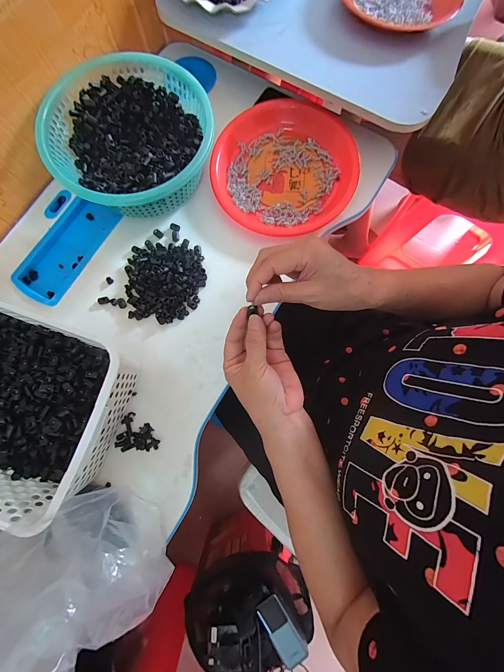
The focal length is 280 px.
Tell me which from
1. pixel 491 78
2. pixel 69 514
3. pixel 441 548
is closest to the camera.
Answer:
pixel 441 548

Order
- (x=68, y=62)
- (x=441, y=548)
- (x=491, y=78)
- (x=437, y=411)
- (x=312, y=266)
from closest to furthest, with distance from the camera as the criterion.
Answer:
(x=441, y=548) → (x=437, y=411) → (x=312, y=266) → (x=68, y=62) → (x=491, y=78)

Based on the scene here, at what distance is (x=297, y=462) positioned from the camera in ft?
0.94

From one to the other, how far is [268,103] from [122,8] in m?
0.29

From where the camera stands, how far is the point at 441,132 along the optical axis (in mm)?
640

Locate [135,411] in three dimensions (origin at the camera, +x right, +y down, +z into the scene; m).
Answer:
(-0.169, 0.109, 0.410)

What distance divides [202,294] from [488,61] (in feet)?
2.71

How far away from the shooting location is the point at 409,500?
0.643 ft

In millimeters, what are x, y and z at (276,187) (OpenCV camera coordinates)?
(41, -245, 465)

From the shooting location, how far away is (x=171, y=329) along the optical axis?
1.413 feet

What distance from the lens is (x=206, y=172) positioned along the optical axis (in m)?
0.46

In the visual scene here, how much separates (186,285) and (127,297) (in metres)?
0.10

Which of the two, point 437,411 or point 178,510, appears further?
point 178,510

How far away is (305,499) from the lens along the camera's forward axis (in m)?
0.28

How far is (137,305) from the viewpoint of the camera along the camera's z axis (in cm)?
43.1

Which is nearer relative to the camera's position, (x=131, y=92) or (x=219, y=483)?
(x=131, y=92)

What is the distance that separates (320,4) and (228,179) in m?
0.32

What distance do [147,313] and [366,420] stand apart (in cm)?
33.6

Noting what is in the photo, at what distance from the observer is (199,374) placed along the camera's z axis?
41.9 centimetres

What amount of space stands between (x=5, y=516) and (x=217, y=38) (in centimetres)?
71.2

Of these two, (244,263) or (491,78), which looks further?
(491,78)

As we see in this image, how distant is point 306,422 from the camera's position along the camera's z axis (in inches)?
11.84

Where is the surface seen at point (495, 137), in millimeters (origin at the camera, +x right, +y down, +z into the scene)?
(483, -393, 562)
